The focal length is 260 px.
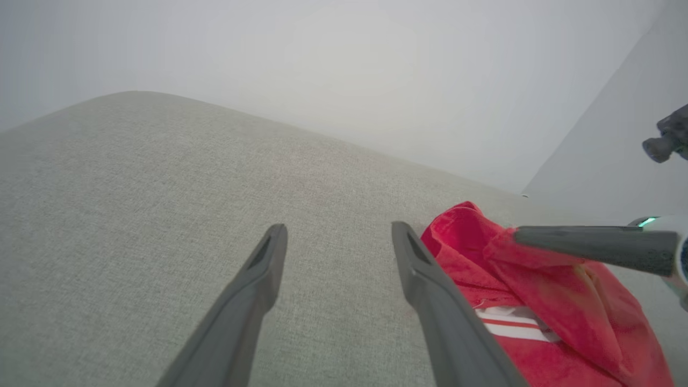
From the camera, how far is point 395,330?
0.681 ft

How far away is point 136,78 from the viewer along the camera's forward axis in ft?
2.100

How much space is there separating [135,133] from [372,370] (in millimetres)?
384

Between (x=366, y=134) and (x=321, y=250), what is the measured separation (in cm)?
47.3

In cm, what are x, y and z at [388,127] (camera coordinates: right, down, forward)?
(11.4, -14.4, 66.2)

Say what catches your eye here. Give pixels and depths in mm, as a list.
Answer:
- red garment [537, 301]: 208 mm

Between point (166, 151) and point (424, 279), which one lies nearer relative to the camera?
point (424, 279)

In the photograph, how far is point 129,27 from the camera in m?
0.574

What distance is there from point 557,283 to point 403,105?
0.500 m

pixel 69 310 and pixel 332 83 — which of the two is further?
pixel 332 83

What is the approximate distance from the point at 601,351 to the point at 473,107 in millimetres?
540

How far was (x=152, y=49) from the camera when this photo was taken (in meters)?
0.600

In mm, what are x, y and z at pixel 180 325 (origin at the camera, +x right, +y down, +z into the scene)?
(-110, 96, 178)

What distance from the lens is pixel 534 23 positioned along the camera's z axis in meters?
0.501

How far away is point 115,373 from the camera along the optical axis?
0.152 metres

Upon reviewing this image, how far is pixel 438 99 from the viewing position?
61.4cm

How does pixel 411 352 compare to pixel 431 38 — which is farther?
pixel 431 38

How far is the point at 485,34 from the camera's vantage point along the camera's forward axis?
523 millimetres
